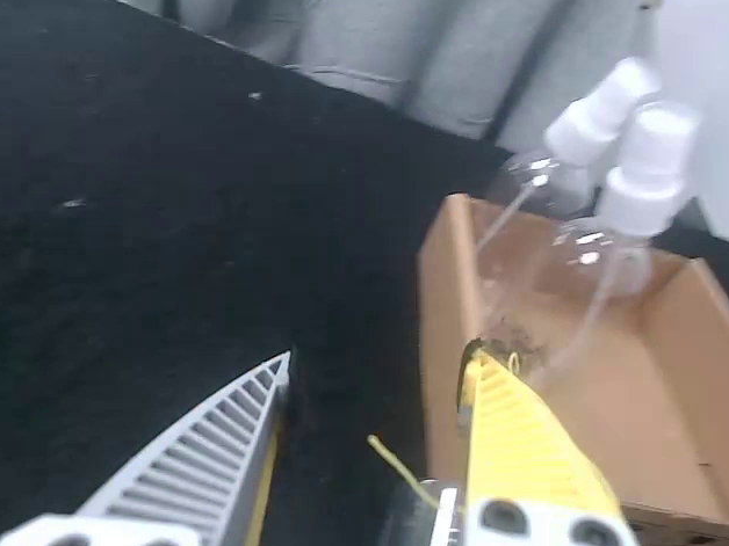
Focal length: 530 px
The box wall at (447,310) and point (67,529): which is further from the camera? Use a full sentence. Given the box wall at (447,310) and point (67,529), the farther one from the lens is the box wall at (447,310).
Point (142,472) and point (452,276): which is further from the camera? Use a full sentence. Given point (142,472) and point (452,276), the farther one from the lens is point (452,276).
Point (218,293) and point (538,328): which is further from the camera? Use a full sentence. Given point (218,293) and point (538,328), the farther one from the lens is point (538,328).
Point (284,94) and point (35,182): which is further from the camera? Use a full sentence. Given point (284,94) and point (35,182), the farther one from the lens is point (284,94).
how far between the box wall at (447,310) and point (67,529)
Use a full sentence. Measured in 3D, the distance from the box wall at (447,310) to point (67,529) is 7.7 inches.
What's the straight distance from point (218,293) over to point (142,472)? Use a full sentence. In the real scene, point (218,293) and point (142,472) are separated by 6.9 inches, point to point.
